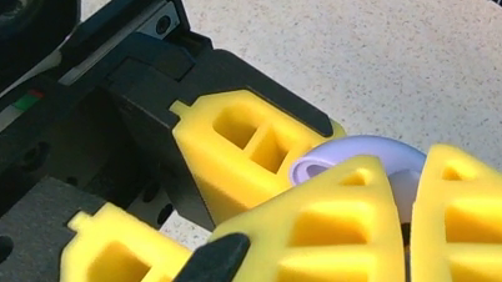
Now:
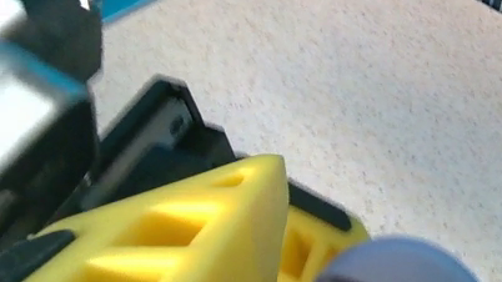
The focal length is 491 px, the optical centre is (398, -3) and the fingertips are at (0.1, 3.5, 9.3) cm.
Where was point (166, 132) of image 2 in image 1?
[152, 29]
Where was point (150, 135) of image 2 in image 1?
[135, 28]
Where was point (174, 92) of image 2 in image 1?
out of view
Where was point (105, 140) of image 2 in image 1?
[87, 21]
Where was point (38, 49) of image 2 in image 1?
out of view
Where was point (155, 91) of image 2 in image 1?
out of view
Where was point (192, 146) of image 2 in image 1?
[178, 44]
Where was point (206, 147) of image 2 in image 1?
[192, 50]
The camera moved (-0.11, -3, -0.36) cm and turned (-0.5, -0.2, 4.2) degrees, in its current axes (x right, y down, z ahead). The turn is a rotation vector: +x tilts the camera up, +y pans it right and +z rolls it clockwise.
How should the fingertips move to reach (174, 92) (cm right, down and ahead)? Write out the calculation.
In image 1: out of view, so can't triangulate
Depth ≈ 14.9 cm
Right of the camera = (x − centre x) × depth ÷ focal length = (174 − 398) × 14.9 ÷ 491 = -6.8 cm
Down from the camera = (y − centre y) × depth ÷ focal length = (92 − (-3)) × 14.9 ÷ 491 = 2.9 cm
Offset = (right, down, depth) − fingertips = (-6.8, 2.9, 14.9) − (0.1, 3.5, 9.3) = (-6.9, -0.6, 5.6) cm
Is that point where the fingertips would close? no
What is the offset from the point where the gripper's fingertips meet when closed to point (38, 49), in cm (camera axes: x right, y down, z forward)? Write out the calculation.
In image 1: out of view, so can't triangulate
Depth ≈ 9.2 cm
Right of the camera = (x − centre x) × depth ÷ focal length = (38 − 398) × 9.2 ÷ 491 = -6.7 cm
Down from the camera = (y − centre y) × depth ÷ focal length = (49 − (-3)) × 9.2 ÷ 491 = 1.0 cm
Offset = (right, down, depth) − fingertips = (-6.7, 1.0, 9.2) − (0.1, 3.5, 9.3) = (-6.8, -2.5, -0.1) cm
Is that point where the fingertips would close? no
